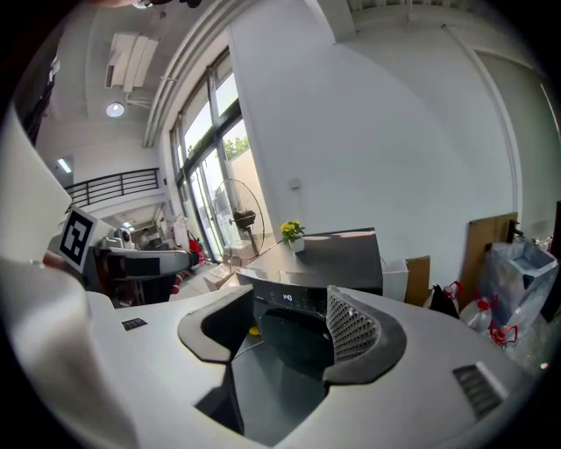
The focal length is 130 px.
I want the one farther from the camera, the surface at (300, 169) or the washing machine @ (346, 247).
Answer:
The surface at (300, 169).
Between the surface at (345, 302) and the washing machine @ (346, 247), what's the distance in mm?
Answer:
About 519 millimeters.
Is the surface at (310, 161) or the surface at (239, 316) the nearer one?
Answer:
The surface at (239, 316).
